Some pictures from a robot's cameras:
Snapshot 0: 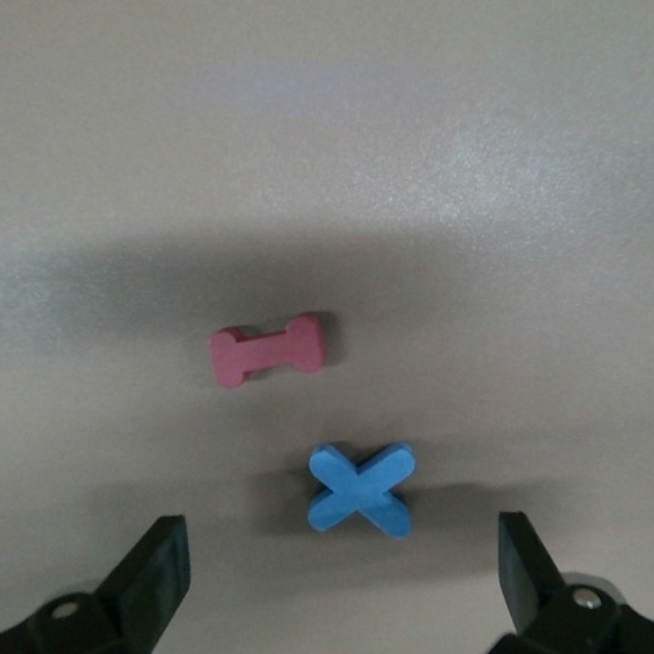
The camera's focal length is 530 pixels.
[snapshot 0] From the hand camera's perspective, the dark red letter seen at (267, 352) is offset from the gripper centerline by 54 mm up.
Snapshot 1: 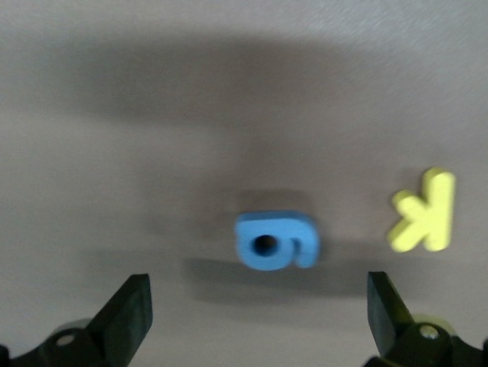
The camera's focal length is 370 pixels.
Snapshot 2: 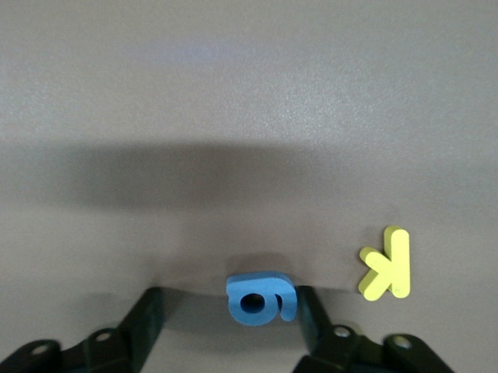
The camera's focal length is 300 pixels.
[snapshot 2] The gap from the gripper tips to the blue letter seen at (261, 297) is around 27 mm.
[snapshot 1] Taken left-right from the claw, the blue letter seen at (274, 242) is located 7 mm right.
